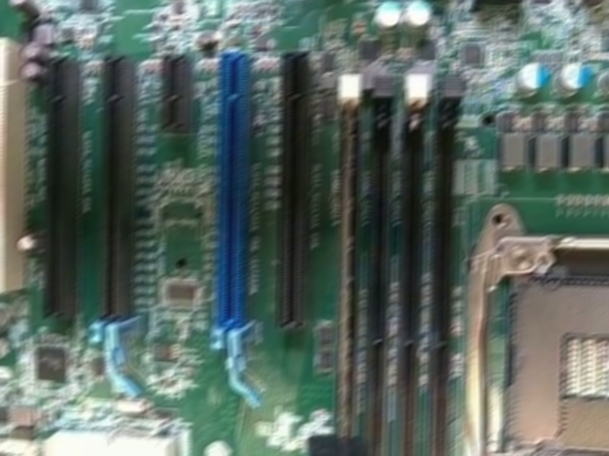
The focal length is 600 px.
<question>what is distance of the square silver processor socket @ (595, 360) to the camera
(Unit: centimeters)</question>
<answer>19.5 cm.</answer>
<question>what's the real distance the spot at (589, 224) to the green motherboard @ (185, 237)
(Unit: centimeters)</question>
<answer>13.4 cm.</answer>
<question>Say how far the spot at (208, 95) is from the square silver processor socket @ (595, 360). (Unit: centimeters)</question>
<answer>15.6 cm.</answer>
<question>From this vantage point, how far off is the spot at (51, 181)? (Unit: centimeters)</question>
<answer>20.4 cm.</answer>
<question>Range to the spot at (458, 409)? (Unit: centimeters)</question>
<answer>19.9 cm.</answer>
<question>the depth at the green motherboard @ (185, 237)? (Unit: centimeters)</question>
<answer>20.9 cm.</answer>
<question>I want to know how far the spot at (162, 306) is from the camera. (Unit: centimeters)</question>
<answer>21.0 cm.</answer>
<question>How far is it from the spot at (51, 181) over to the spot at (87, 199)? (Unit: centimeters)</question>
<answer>1.4 cm.</answer>
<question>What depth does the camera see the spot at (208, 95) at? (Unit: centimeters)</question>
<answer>20.8 cm.</answer>
